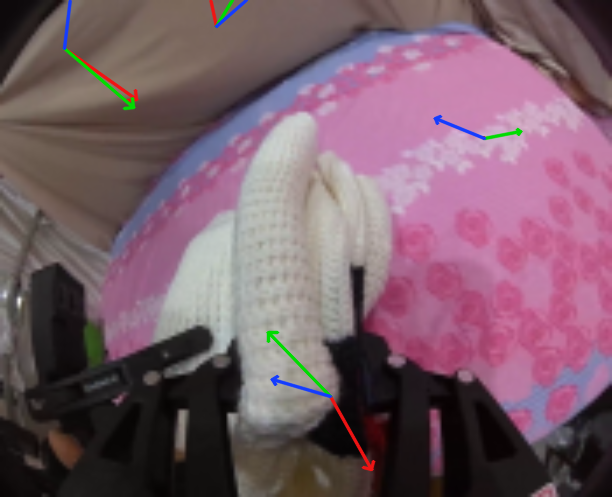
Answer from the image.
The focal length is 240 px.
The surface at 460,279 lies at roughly 17.2 centimetres from the camera.
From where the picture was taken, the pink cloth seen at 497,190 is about 17.2 centimetres away.
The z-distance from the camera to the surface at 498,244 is 16.1 centimetres.
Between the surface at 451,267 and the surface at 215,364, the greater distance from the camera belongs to the surface at 451,267.
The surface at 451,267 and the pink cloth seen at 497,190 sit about 9.7 centimetres from each other.
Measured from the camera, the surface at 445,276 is 18.0 centimetres away.
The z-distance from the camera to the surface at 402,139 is 24.7 centimetres.
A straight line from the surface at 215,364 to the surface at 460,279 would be 19.2 centimetres long.
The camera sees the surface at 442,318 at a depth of 17.0 centimetres.
